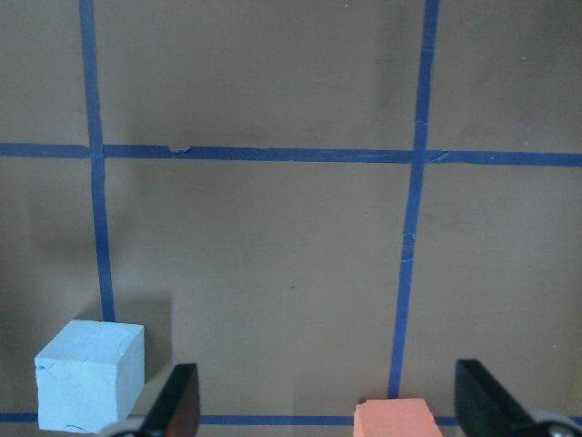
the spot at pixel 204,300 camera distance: 0.35 m
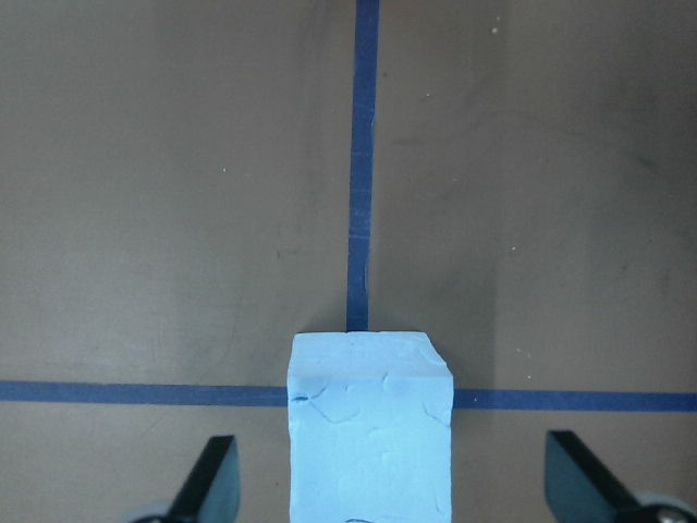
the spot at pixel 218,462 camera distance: 0.13 m
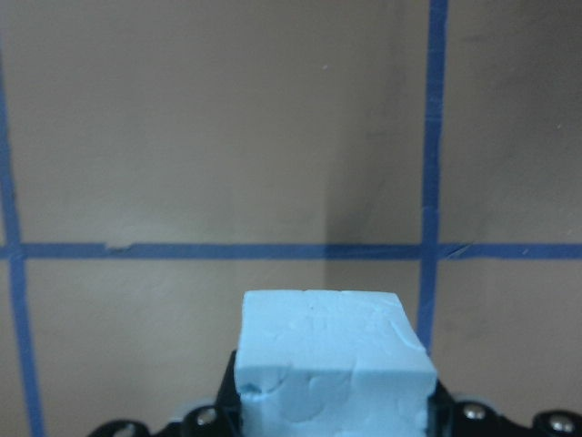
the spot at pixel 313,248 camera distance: 0.25 m
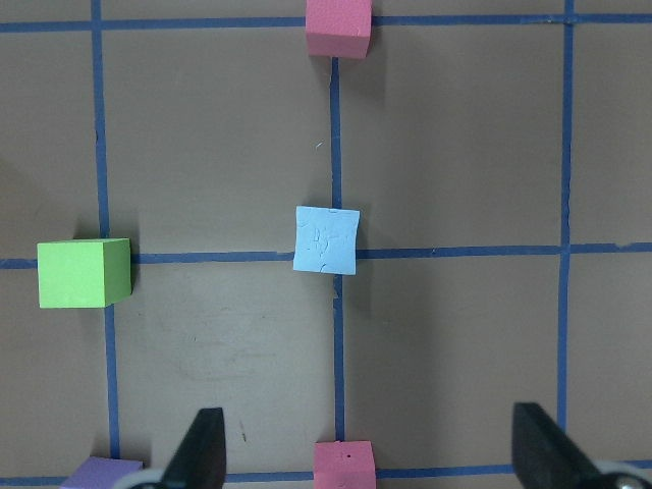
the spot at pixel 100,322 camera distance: 0.50 m
